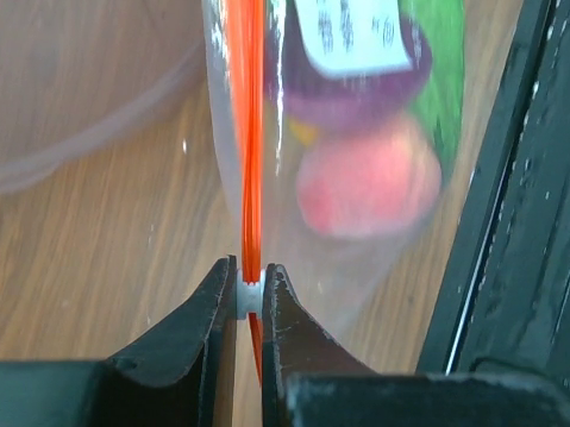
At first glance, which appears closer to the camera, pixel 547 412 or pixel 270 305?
pixel 547 412

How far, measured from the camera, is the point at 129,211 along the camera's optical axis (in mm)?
389

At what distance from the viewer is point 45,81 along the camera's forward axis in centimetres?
38.9

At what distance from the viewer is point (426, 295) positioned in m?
0.366

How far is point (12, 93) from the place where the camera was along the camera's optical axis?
1.285ft

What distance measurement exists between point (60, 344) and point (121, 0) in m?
0.300

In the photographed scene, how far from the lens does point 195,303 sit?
0.105m

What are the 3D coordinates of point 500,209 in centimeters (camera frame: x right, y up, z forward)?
(16.5, 0.3, 35.6)

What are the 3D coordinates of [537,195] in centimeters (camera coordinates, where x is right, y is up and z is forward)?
(19.0, 1.4, 35.0)

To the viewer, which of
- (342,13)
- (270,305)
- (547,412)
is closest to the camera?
(547,412)

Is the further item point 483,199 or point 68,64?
point 68,64

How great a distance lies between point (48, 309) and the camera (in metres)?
0.404

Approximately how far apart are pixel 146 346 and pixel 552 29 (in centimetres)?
38.0

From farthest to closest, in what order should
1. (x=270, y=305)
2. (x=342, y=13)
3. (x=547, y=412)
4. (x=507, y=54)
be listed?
(x=507, y=54), (x=342, y=13), (x=270, y=305), (x=547, y=412)

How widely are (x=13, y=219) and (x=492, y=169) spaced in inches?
15.83

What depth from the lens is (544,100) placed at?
1.133 ft

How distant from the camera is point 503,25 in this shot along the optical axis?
13.62 inches

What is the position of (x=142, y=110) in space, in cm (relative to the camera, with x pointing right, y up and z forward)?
(-11.9, 8.6, 38.1)

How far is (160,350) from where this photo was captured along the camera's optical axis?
0.080m

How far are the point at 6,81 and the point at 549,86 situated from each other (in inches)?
17.46

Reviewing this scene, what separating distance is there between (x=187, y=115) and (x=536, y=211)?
0.926 feet

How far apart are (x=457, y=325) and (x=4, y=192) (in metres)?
0.398

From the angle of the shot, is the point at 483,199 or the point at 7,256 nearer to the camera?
the point at 483,199
